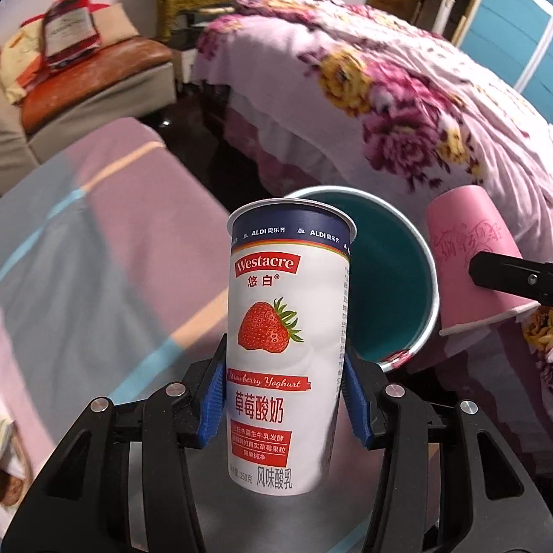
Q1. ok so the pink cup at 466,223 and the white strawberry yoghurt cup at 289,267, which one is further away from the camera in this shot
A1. the pink cup

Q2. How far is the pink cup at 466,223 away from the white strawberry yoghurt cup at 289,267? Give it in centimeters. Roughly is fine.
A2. 12 cm

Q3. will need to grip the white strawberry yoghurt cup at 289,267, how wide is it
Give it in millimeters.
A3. 43 mm

